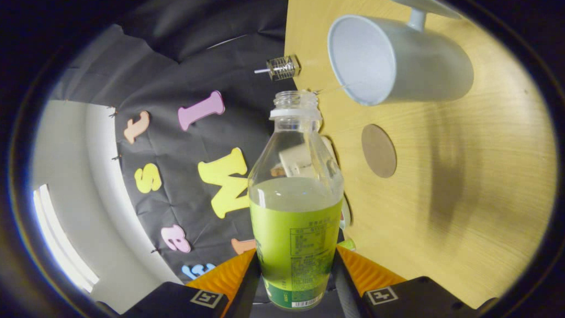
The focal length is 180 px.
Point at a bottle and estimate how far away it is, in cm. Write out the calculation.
Pixel: (295, 179)
Edge pixels: (250, 200), (341, 200)
Span in the image = 341 - 250 = 91 px
True span ≈ 5.3 cm
Depth = focal length · true span / span in the image = 180 · 5.3 / 91 = 10.5 cm
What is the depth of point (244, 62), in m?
0.688
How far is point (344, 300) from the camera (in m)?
0.078
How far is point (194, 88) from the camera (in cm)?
70.8
